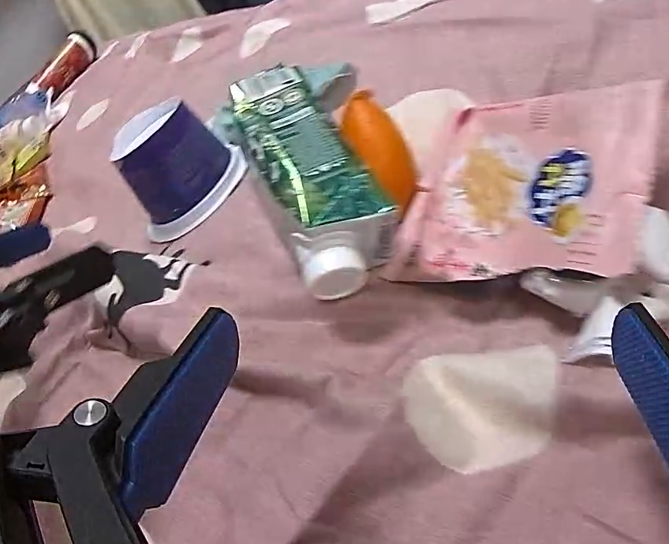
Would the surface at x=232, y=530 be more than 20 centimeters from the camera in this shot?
no
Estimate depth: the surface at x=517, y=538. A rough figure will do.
12 centimeters
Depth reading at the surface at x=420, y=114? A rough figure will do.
28 centimeters
